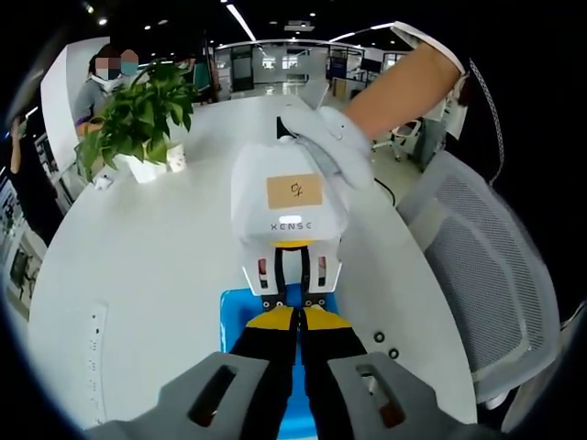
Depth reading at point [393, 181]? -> 1.735 m
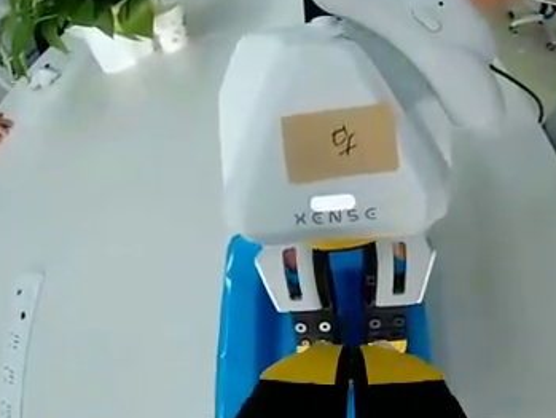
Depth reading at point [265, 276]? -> 0.163 m
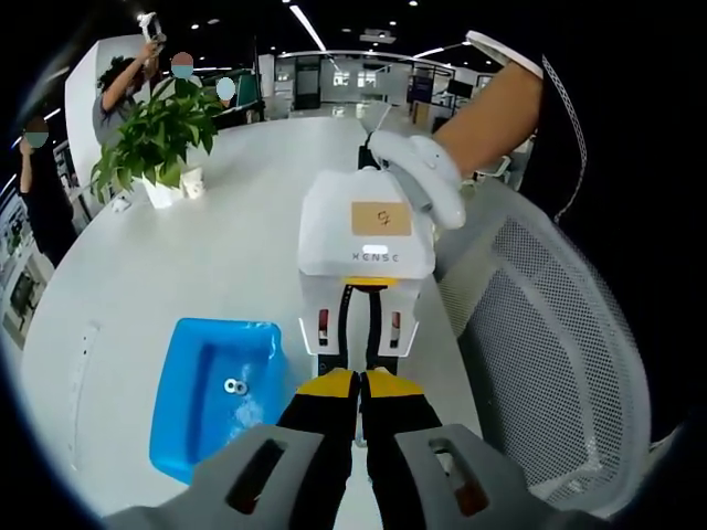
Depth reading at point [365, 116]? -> 1.175 m
